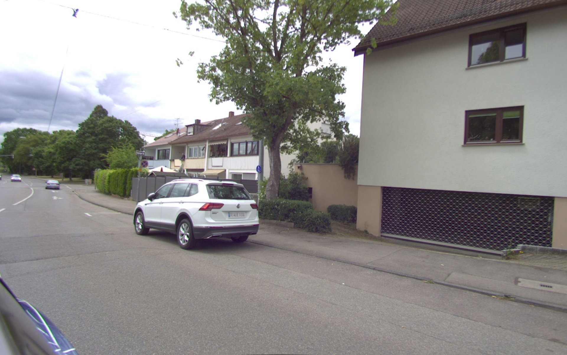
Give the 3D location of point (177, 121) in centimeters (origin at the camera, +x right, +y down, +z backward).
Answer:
(-1755, -920, -5069)

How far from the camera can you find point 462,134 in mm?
10671

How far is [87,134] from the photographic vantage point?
72832 millimetres

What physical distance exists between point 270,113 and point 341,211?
21.3 ft

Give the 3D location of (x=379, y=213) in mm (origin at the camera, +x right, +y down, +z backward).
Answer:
(4237, 1514, -12504)

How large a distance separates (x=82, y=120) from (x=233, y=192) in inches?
3262

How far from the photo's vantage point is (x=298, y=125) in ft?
48.7

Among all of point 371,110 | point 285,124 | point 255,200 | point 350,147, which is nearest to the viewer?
point 255,200

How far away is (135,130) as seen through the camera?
79153 mm

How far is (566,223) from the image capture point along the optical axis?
29.4 feet

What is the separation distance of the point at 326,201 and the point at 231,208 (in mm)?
9438

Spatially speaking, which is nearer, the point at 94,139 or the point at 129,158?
the point at 129,158

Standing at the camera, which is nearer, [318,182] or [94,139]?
[318,182]

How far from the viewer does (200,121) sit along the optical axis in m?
43.3

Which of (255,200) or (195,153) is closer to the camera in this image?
(255,200)

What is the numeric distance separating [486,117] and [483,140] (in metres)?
4.25

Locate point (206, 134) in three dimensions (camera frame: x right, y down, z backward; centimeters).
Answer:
(-744, -421, -3013)

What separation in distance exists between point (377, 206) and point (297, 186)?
4.32 metres

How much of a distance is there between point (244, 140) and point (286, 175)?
18.3 feet

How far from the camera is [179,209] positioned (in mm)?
7201

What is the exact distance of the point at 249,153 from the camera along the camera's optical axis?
80.6 feet

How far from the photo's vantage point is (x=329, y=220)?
9.99 metres

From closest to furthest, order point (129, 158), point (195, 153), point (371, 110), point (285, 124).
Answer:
point (285, 124) → point (371, 110) → point (195, 153) → point (129, 158)
